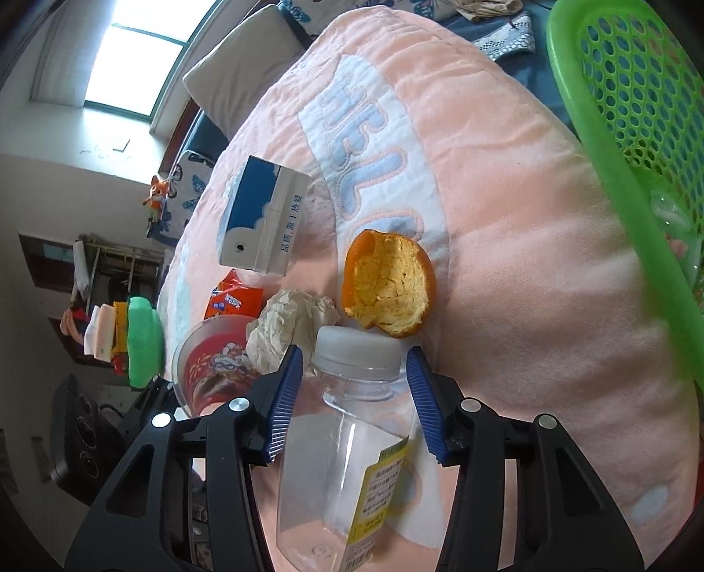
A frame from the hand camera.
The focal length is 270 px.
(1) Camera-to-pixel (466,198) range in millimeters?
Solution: Looks like 118 mm.
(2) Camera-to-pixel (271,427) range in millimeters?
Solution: Looks like 73 mm.
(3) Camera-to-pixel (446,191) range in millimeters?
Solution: Looks like 127 mm.
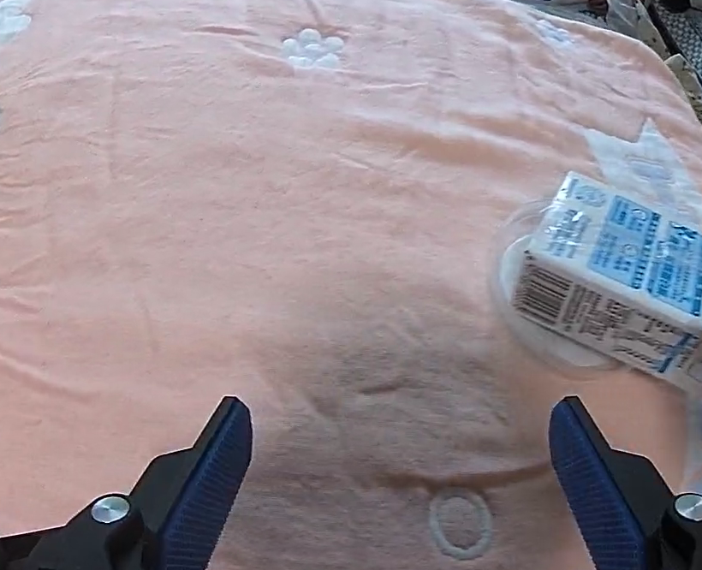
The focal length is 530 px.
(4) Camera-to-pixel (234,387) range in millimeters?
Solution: Looks like 194 mm.
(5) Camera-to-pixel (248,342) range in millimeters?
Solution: Looks like 204 mm.
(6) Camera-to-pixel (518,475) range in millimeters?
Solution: Looks like 193 mm.
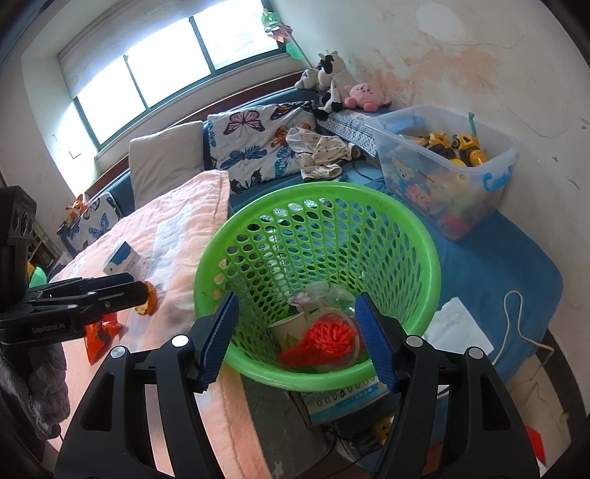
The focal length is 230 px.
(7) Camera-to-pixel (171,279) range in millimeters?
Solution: Looks like 292 mm.
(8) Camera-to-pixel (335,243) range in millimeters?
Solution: Looks like 377 mm.
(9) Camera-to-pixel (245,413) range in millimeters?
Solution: Looks like 153 mm.
